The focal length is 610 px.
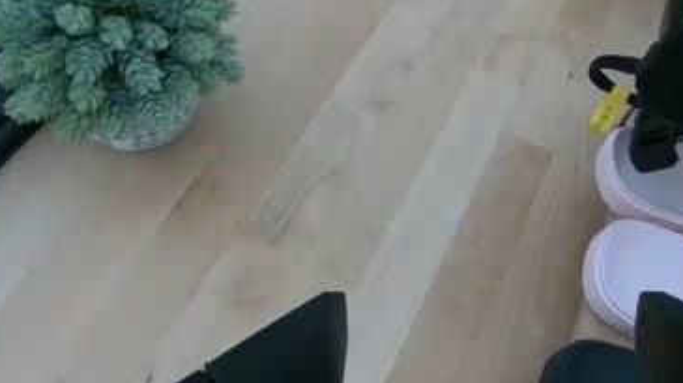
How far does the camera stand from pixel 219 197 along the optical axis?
1.513 ft

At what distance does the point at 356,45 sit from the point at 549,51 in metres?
0.185

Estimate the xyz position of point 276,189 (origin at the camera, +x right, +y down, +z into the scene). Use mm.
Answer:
(-46, -1, 468)

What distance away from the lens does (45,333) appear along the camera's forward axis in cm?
40.7

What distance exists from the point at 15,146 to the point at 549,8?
473 mm

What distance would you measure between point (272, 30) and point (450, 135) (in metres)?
0.176

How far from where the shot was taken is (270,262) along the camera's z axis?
440 millimetres

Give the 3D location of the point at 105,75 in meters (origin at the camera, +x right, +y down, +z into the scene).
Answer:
(-0.134, -0.067, 0.382)

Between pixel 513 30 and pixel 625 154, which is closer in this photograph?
pixel 625 154

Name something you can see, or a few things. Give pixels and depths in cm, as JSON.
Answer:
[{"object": "small green plant", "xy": [109, 28], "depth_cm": 36.5}]

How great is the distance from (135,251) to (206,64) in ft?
0.444

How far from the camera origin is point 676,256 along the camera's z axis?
0.377 meters

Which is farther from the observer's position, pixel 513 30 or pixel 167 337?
pixel 513 30

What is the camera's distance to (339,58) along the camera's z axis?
1.748 ft

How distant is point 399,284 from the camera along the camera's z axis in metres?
0.438

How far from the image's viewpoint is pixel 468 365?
0.413 m

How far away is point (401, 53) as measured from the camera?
54.2cm
